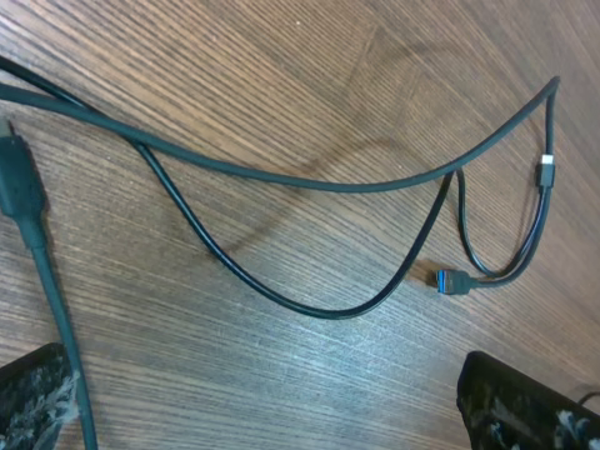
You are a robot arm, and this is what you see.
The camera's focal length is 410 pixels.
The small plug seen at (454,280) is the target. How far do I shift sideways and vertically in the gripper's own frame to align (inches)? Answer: right: 4.2 inches; down: 2.3 inches
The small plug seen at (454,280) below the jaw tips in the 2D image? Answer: no
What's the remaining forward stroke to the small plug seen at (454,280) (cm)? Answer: roughly 12.5 centimetres
